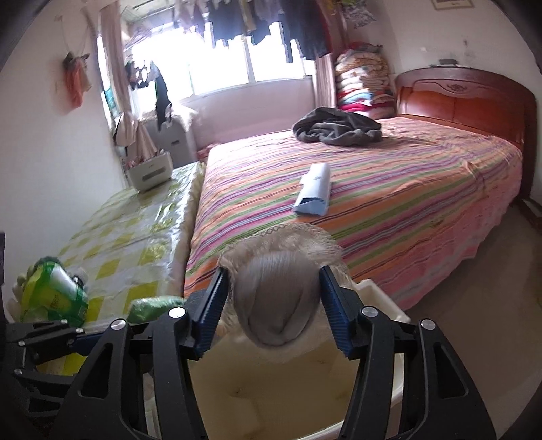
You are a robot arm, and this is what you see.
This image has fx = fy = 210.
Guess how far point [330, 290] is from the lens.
about 93 millimetres
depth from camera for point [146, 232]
about 409 millimetres
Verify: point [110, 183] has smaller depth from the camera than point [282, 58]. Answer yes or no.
yes
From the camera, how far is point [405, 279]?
about 402 millimetres
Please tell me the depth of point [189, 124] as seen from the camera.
about 1896 millimetres
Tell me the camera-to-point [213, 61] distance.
about 2006 millimetres
